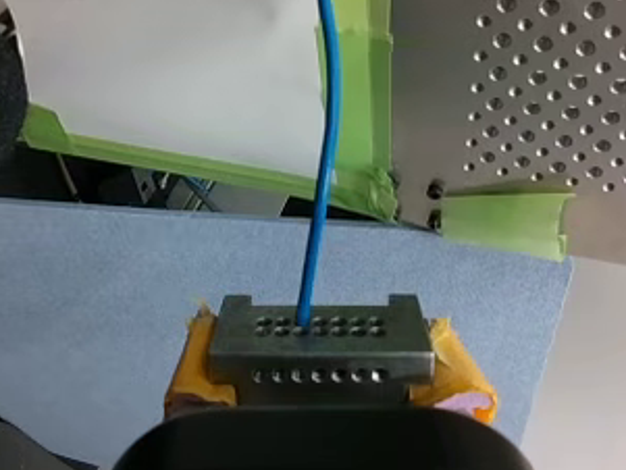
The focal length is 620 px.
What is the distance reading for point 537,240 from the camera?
399 mm

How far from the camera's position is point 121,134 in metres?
0.503

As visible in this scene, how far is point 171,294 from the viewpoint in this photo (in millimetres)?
545

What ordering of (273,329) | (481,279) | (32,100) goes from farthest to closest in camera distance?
(32,100), (481,279), (273,329)

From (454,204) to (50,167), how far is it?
632 mm

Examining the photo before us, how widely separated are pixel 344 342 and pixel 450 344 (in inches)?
0.90

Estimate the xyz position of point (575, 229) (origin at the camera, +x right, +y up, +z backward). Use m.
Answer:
(0.168, 0.003, -0.405)

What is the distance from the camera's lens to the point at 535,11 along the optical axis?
30.5 centimetres

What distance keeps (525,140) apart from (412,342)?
280 millimetres

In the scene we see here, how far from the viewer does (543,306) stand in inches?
19.14

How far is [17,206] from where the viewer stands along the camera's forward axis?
1.656 ft

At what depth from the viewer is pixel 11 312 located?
2.015 feet

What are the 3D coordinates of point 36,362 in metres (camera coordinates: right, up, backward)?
(-0.301, -0.139, -0.678)

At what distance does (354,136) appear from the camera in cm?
40.9

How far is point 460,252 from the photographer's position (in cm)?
46.3

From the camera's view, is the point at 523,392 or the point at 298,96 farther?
the point at 523,392

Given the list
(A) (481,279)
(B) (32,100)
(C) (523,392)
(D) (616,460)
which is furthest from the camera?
(D) (616,460)

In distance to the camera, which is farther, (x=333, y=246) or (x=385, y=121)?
(x=333, y=246)

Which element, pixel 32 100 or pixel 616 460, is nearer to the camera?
pixel 32 100

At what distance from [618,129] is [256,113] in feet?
0.723

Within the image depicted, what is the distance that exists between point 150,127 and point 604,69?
316 millimetres

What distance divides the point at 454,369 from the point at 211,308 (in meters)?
0.448

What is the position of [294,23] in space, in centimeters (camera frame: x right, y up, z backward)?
(-1.1, 11.9, -35.8)
